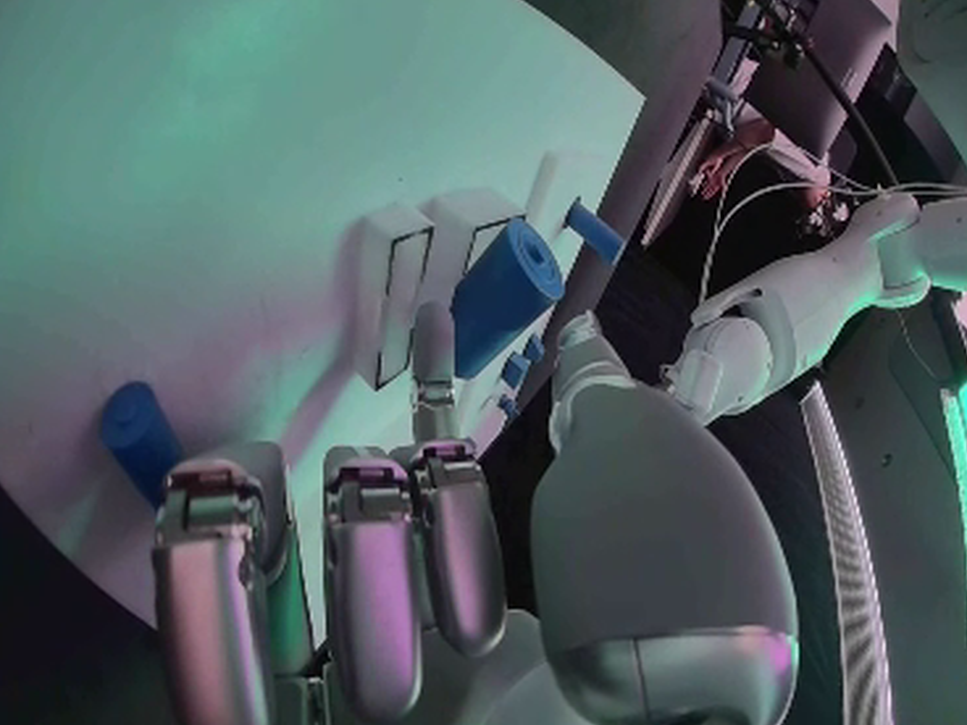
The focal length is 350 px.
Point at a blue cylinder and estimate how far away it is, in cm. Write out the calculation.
Position in the image: (513, 279)
Edge pixels: (466, 274), (521, 329)
Span in the image = √((521 - 466)² + (329 - 274)²) = 78 px
Actual span ≈ 2.7 cm
Depth = focal length · actual span / span in the image = 350 · 2.7 / 78 = 12.1 cm
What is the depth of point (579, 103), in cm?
16.2
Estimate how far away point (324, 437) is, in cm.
13.8
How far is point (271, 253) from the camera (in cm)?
7.5
